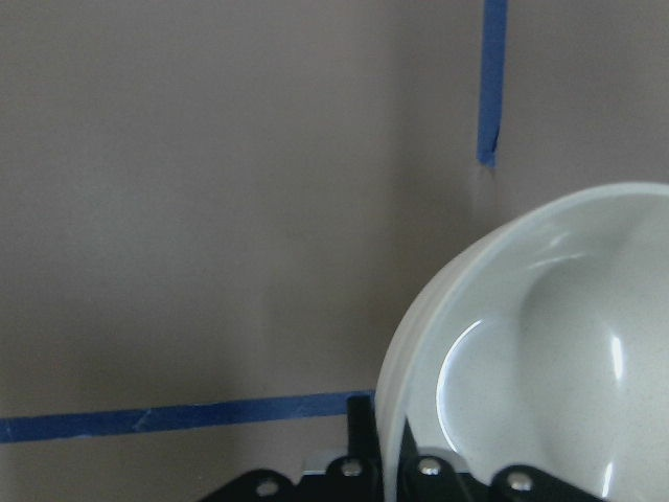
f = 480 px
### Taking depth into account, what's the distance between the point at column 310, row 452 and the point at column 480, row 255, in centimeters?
approx 11 cm

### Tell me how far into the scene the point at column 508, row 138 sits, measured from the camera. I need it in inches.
The camera is 8 in from the point at column 508, row 138.

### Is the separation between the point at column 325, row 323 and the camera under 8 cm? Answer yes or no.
no

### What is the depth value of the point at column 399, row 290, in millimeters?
The point at column 399, row 290 sits about 198 mm away.

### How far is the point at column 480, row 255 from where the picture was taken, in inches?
6 in.

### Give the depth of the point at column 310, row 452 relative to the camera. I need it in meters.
About 0.20 m.

